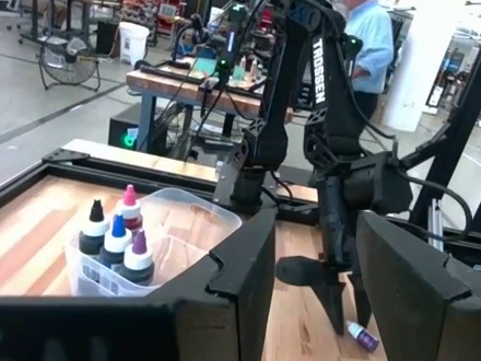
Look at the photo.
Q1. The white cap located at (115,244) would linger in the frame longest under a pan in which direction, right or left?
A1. left

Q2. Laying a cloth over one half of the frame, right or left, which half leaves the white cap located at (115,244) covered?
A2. left

